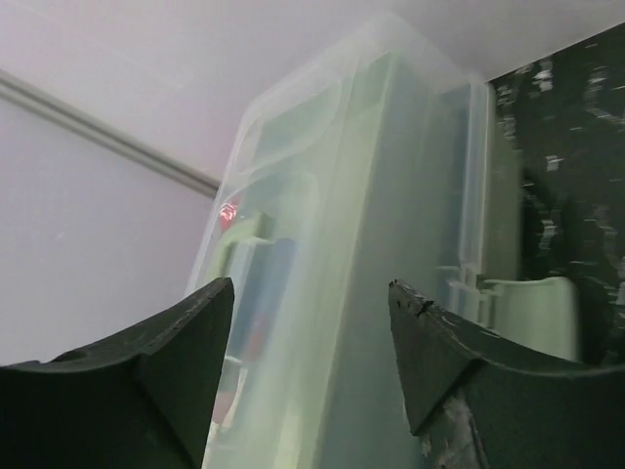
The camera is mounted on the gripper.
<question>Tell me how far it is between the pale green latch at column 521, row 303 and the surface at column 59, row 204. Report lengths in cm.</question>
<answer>69.0 cm</answer>
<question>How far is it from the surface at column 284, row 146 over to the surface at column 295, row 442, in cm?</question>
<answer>21.1 cm</answer>
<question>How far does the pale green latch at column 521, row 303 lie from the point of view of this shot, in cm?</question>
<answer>23.2 cm</answer>
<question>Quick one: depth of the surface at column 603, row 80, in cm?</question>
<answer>34.6 cm</answer>
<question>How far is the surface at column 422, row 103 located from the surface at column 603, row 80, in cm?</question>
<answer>20.4 cm</answer>
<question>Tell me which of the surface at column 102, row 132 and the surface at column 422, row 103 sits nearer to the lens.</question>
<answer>The surface at column 422, row 103</answer>
